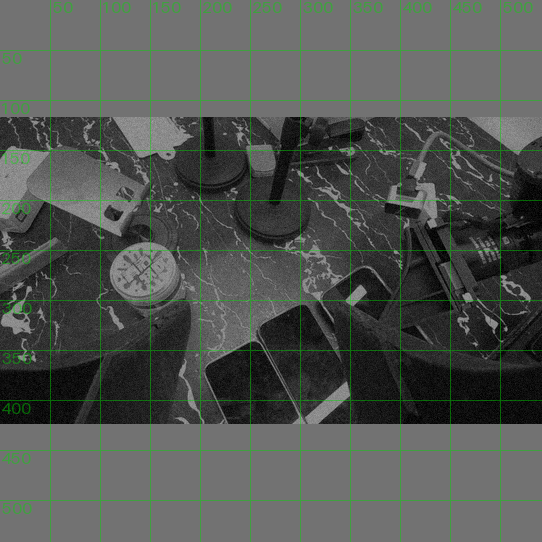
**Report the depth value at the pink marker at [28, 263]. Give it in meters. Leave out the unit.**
0.318

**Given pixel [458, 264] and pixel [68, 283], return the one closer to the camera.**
pixel [458, 264]

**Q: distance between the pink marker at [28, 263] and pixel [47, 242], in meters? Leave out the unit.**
0.030

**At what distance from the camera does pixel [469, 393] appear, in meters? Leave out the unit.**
0.052

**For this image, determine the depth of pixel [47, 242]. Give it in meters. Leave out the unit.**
0.325

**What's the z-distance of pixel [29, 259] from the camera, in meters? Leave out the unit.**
0.318

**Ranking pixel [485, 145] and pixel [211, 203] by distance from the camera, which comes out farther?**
pixel [485, 145]

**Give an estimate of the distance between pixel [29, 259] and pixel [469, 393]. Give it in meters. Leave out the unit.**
0.413

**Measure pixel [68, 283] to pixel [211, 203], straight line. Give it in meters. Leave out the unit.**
0.211

